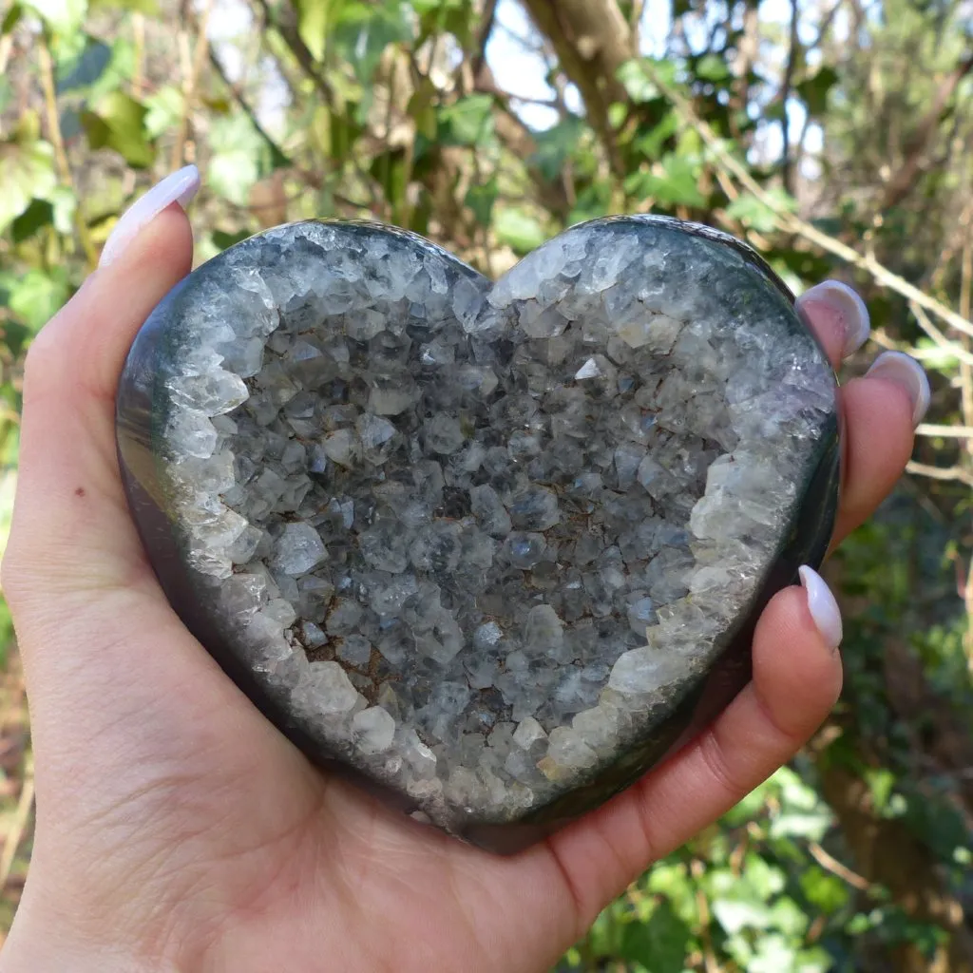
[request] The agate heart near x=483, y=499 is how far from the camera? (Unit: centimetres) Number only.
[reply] 21.6
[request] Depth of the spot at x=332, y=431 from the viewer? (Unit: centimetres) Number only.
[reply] 21.2
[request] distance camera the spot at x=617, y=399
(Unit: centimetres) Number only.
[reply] 20.9
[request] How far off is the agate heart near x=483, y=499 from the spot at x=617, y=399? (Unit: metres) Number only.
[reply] 0.026
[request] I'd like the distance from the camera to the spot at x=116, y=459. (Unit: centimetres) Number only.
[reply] 21.1
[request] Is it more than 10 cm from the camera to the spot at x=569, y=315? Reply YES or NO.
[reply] YES
